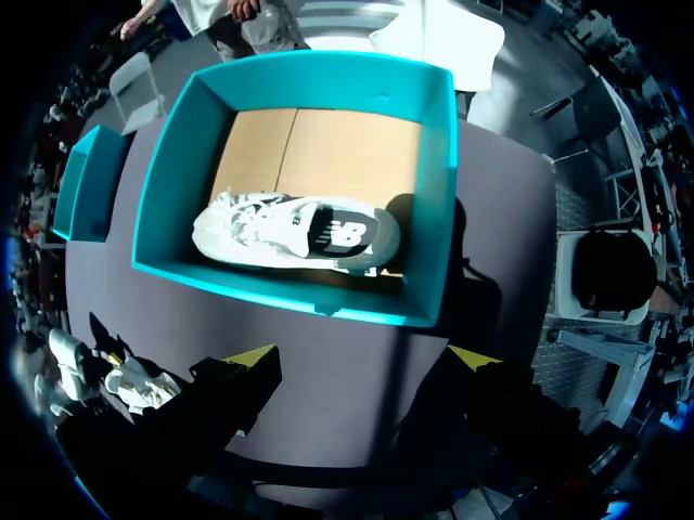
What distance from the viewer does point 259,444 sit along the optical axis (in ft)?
1.09

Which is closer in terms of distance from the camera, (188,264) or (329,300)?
(329,300)

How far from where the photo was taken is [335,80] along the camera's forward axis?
0.24 meters

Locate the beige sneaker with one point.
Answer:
(110,379)

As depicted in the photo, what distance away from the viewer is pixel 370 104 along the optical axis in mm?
290

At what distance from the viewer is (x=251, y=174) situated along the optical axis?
31.5 cm

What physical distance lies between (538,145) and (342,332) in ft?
6.05

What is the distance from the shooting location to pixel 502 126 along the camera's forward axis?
3.686 feet

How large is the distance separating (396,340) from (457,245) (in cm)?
17.4

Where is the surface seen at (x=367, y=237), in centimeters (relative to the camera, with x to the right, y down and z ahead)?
(0.6, -3.5, 27.5)

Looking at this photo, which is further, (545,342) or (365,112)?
(545,342)

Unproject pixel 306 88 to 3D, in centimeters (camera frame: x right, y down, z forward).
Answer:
(-8.3, -26.5, 25.6)

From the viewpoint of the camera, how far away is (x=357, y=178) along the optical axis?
1.052 feet

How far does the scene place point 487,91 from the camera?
1.11 metres

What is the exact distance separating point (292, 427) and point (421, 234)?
0.40 metres

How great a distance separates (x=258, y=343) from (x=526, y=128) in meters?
1.97

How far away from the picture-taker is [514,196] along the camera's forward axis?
1.094 ft

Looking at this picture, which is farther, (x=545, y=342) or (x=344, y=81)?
(x=545, y=342)
